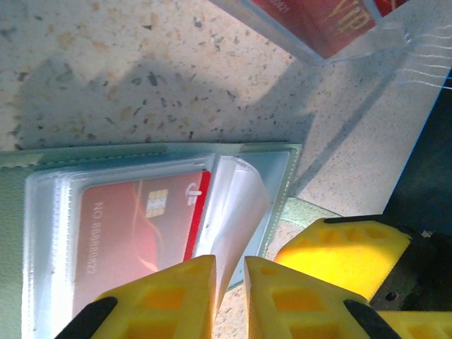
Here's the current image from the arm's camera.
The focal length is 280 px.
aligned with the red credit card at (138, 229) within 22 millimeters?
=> no
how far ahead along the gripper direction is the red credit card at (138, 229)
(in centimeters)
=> 0.9 centimeters
